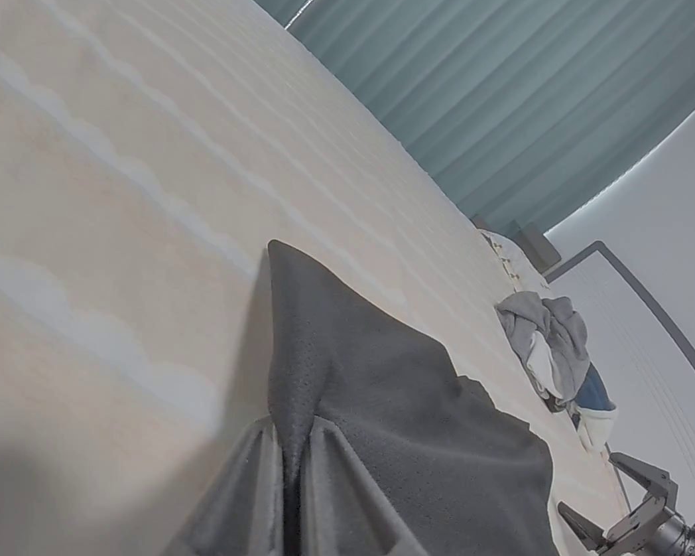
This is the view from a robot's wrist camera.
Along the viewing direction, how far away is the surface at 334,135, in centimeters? The depth is 47cm.
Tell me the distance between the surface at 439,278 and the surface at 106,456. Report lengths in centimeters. 41cm or so.
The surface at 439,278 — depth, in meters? Estimated at 0.44m.
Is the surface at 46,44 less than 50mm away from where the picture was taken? No
